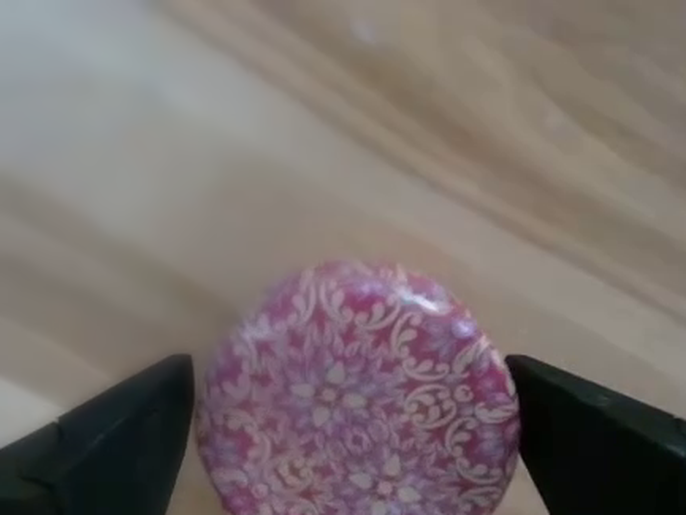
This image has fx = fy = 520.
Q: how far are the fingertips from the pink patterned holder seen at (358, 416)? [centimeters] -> 1.6
